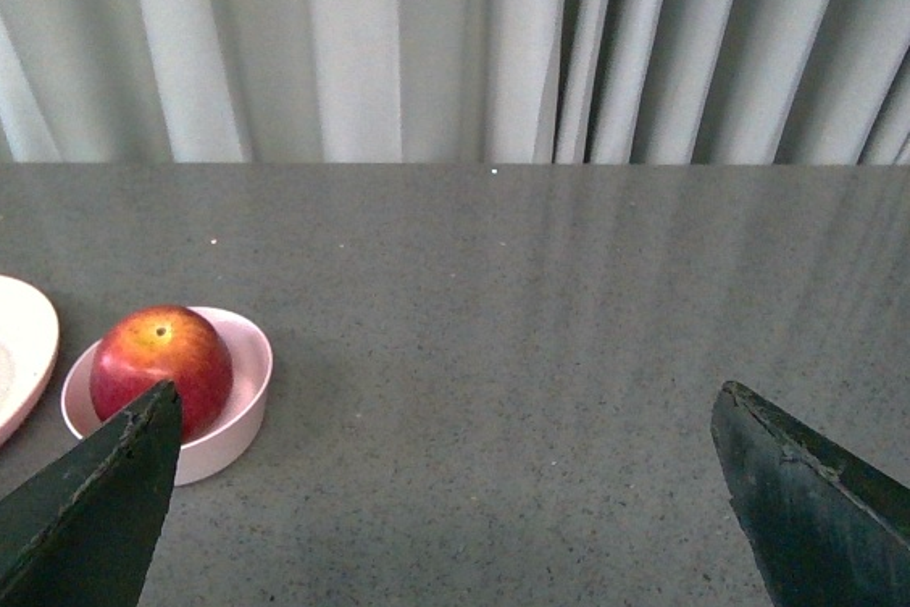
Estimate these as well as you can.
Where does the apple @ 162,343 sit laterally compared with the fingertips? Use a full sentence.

Compared with the fingertips, the apple @ 162,343 sits off to the side by 14 centimeters left.

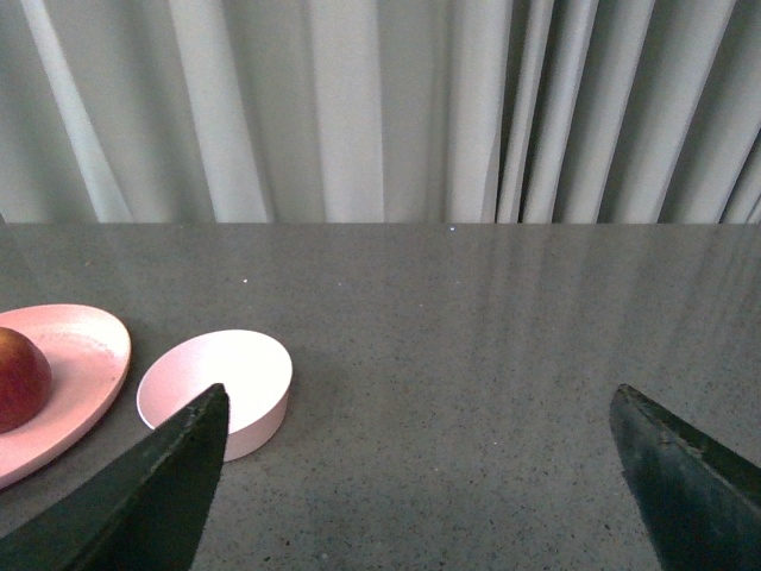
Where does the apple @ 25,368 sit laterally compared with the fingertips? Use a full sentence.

Compared with the fingertips, the apple @ 25,368 sits off to the side by 30 centimeters left.

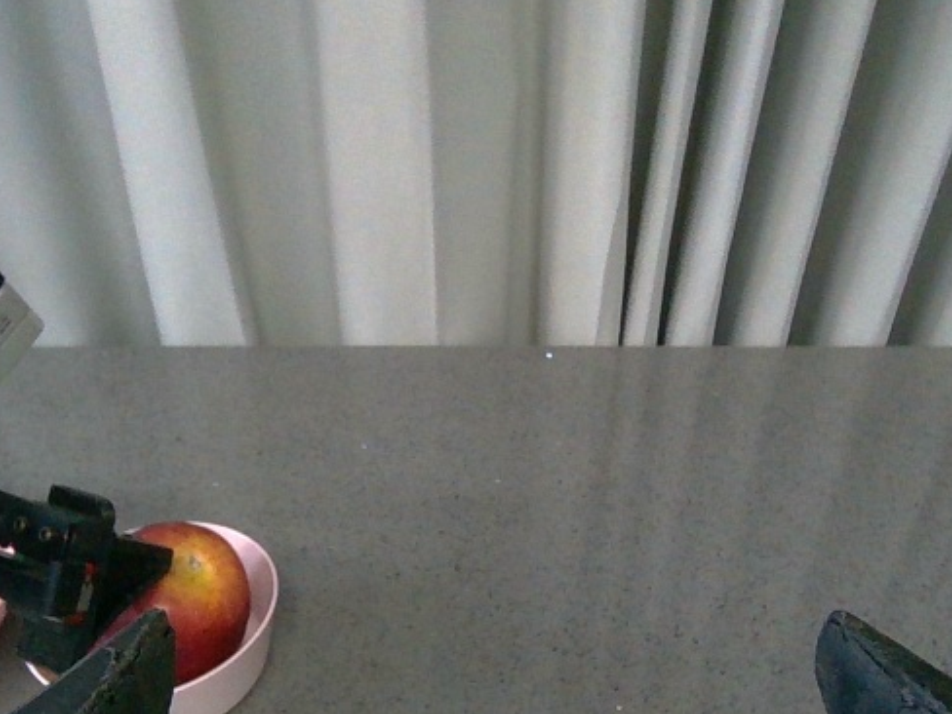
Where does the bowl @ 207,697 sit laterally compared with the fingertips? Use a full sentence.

Compared with the fingertips, the bowl @ 207,697 sits off to the side by 11 centimeters left.

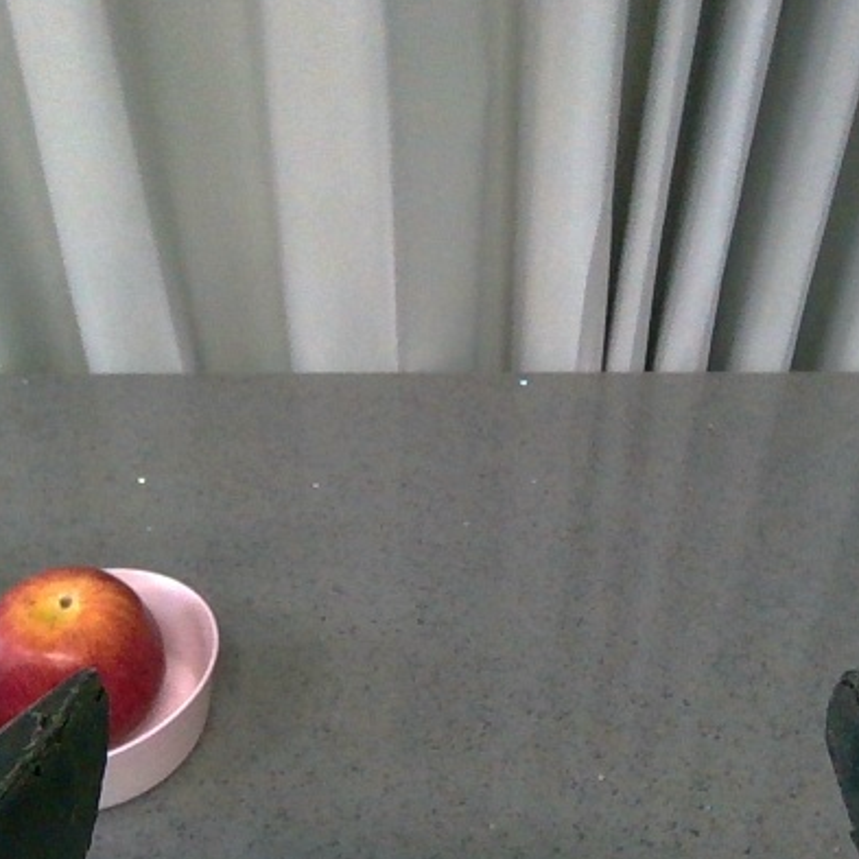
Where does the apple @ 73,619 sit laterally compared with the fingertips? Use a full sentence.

Compared with the fingertips, the apple @ 73,619 sits off to the side by 14 centimeters left.

